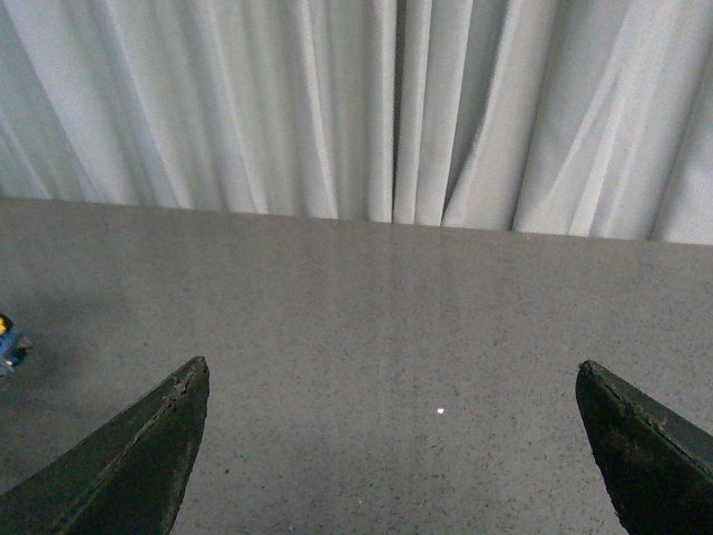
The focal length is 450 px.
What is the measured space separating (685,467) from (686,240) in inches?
26.44

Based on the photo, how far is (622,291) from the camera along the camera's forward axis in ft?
1.725

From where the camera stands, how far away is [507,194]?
0.641 meters

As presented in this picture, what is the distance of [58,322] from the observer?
1.647 feet

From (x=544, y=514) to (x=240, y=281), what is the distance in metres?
0.414

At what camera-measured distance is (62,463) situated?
0.217 feet

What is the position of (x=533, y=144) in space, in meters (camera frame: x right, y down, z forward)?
(0.232, -0.169, 0.581)

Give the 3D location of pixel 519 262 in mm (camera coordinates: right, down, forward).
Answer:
(216, -14, 588)

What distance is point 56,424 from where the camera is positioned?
384 millimetres

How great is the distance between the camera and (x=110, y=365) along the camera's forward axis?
0.442 meters

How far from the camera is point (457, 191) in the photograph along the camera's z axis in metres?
0.632

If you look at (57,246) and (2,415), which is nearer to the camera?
(2,415)

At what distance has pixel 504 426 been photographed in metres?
0.368

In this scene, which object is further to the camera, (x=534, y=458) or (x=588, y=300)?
(x=588, y=300)

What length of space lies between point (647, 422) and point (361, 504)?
0.279 metres

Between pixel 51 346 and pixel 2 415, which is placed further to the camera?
pixel 51 346

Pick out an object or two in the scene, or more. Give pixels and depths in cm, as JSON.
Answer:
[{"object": "curtain", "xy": [390, 112], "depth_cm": 59.1}]

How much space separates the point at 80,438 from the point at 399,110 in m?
0.512
